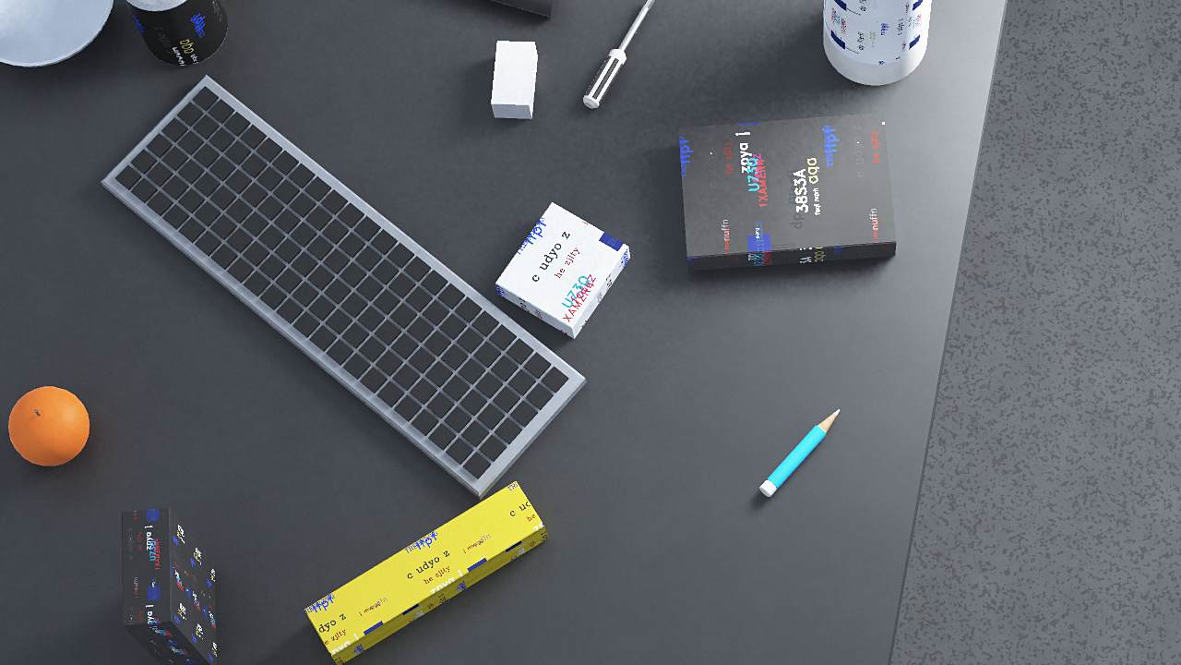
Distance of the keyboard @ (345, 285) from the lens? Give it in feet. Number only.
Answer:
7.1
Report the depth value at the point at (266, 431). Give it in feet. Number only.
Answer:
7.0
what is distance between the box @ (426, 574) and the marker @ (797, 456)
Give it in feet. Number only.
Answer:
1.0
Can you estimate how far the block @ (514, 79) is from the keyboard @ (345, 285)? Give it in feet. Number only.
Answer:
0.7
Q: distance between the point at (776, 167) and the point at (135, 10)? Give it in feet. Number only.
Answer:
1.8
